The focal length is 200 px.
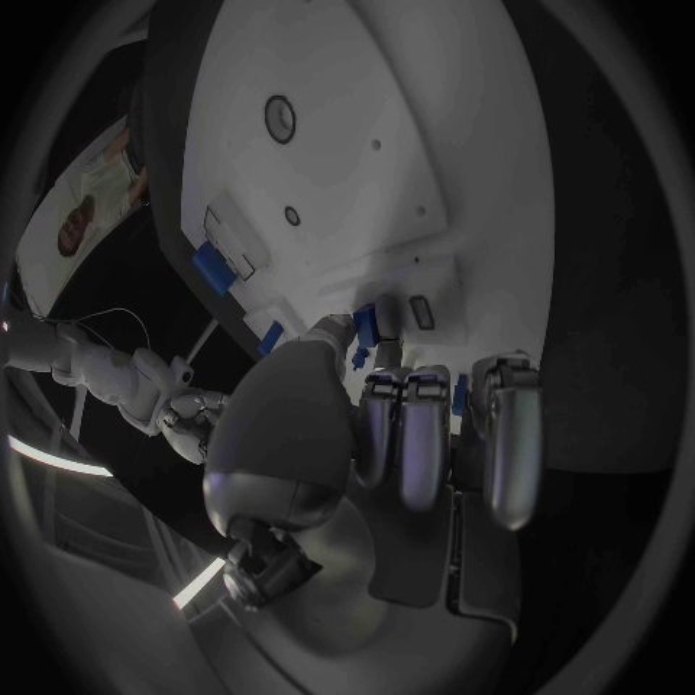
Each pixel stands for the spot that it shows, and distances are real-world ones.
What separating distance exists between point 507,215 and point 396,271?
69mm

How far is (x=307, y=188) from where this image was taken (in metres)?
0.099

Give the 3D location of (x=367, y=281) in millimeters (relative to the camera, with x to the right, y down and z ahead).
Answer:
(11, -37, 132)

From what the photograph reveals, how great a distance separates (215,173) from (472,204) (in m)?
0.204

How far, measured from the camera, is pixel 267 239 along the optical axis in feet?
0.531

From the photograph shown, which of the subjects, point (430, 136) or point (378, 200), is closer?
point (430, 136)

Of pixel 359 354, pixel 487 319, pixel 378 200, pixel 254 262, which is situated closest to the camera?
pixel 378 200

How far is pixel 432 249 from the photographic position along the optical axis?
0.100 metres

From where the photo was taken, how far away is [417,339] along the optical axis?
0.144m

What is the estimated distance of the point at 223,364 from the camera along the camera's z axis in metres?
1.351

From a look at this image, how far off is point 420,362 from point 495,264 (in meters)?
0.104

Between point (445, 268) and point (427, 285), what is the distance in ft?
0.048

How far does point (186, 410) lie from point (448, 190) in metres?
0.383

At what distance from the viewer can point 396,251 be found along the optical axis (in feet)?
0.369

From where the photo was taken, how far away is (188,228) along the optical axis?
0.219 meters

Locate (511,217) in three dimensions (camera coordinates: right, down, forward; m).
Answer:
(0.074, -0.048, 0.065)

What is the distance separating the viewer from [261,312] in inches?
9.87

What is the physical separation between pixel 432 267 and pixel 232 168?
0.539ft

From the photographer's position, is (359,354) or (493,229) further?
(359,354)

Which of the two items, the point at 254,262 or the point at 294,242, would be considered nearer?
the point at 294,242

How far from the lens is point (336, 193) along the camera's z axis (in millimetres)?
94

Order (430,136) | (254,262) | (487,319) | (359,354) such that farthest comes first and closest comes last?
(359,354) > (254,262) > (487,319) > (430,136)

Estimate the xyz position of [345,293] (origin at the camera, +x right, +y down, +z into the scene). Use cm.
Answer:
(-0.4, -3.4, 14.8)
